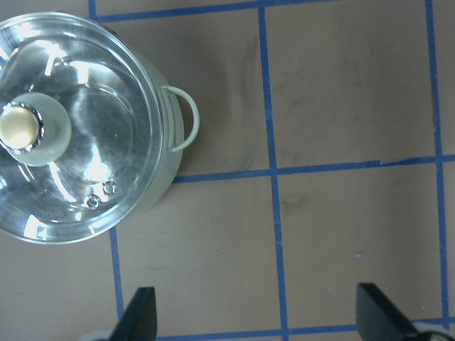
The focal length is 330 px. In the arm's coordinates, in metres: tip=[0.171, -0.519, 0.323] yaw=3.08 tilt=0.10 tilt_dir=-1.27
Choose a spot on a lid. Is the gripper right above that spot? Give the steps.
Lid: at (81, 118)
Spot straight below the gripper: (246, 209)
Error right in the image ≈ -0.185 m
Error up in the image ≈ 0.119 m
Image right, in the arm's axes = (cos(yaw), sin(yaw)) = (cos(3.08), sin(3.08)) = (-0.998, 0.062)
Image up, in the arm's axes = (-sin(yaw), cos(yaw)) = (-0.062, -0.998)
Move = error right · image right + error up · image up = -0.185 · (-0.998, 0.062) + 0.119 · (-0.062, -0.998) = (0.177, -0.130) m
Goal = tip + move = (0.171, -0.519) + (0.177, -0.130) = (0.348, -0.649) m
Distance to move = √(0.177² + (-0.130)²) = 0.220 m
Lined up (within 0.02 m)? 0.220 ≥ 0.02, so no
